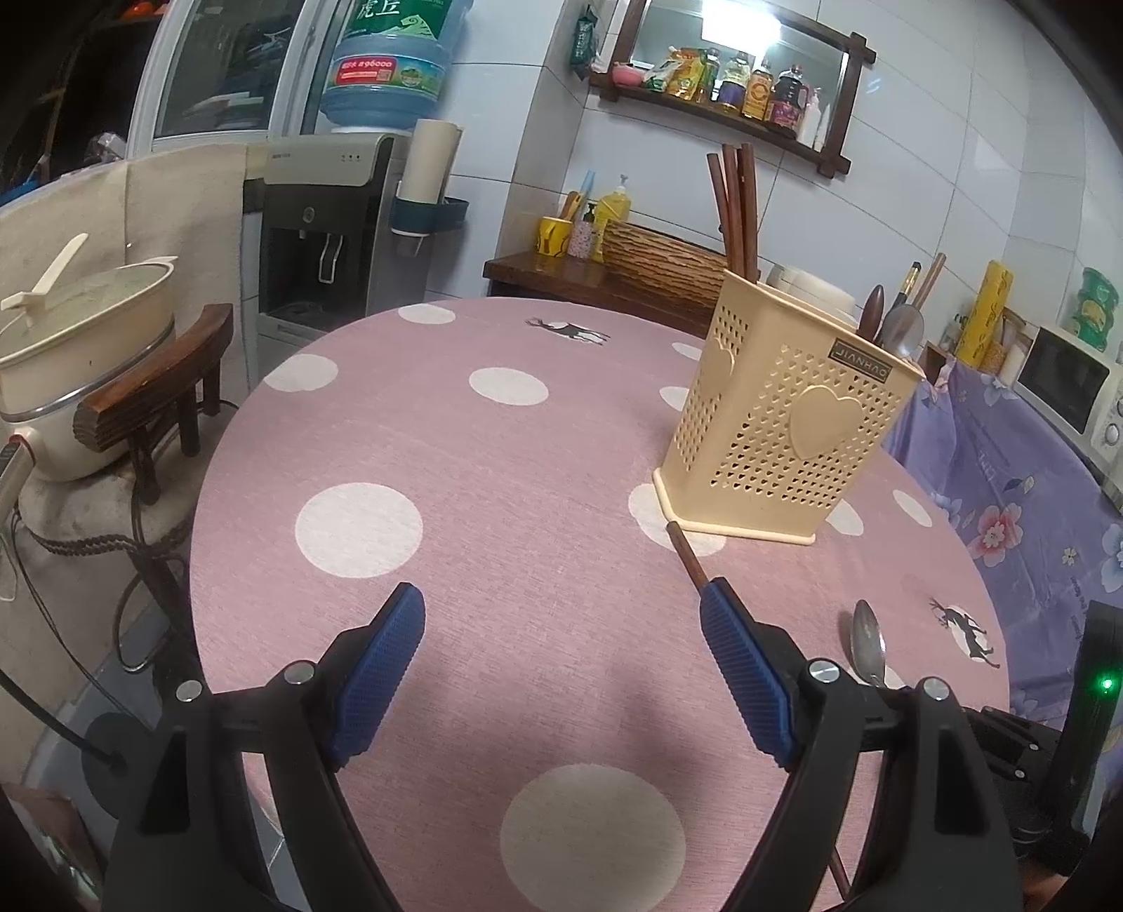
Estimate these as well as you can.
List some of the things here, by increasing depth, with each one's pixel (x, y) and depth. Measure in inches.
brown wooden chopstick: [746, 162]; 7.3 in
metal spoon: [867, 645]; 7.8 in
metal spoon: [902, 331]; 8.3 in
brown wooden chopstick: [734, 239]; 8.3 in
beige plastic utensil basket: [785, 405]; 8.4 in
brown wooden chopstick: [698, 575]; 9.1 in
paper towel roll: [434, 143]; 22.6 in
water dispenser: [330, 259]; 27.2 in
brown wicker basket: [665, 264]; 31.0 in
yellow cup: [554, 233]; 40.1 in

